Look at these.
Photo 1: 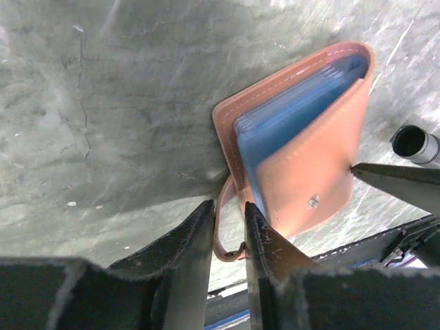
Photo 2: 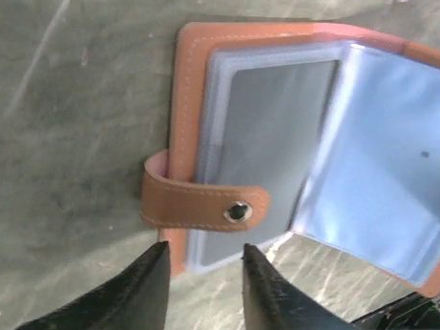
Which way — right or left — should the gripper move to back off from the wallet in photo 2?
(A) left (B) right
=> (A) left
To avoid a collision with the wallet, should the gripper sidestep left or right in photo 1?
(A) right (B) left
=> (B) left
